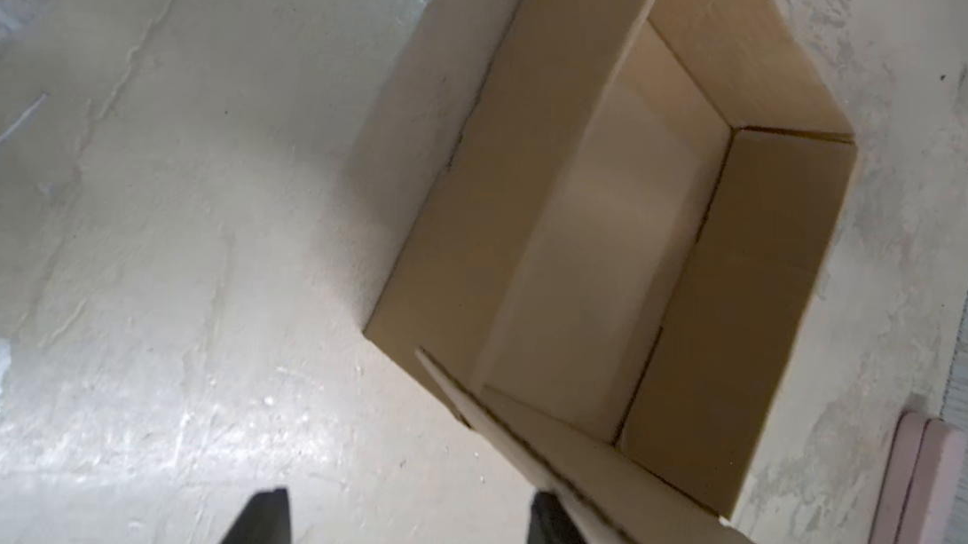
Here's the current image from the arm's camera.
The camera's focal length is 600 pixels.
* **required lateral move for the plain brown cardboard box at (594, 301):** right
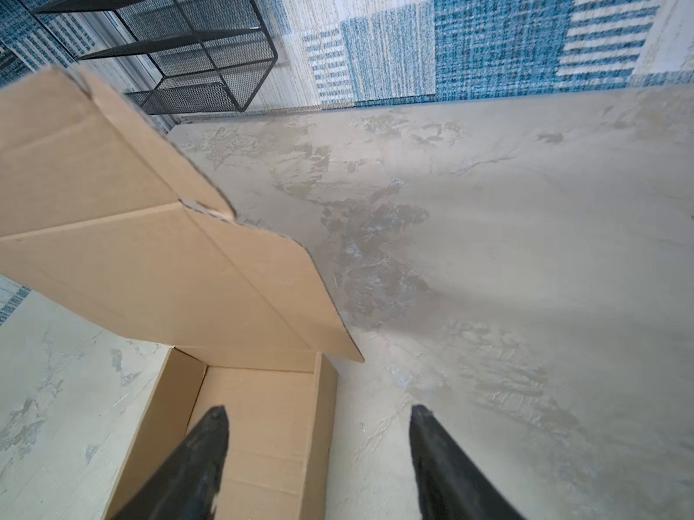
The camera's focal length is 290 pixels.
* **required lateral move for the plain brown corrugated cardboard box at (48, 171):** left
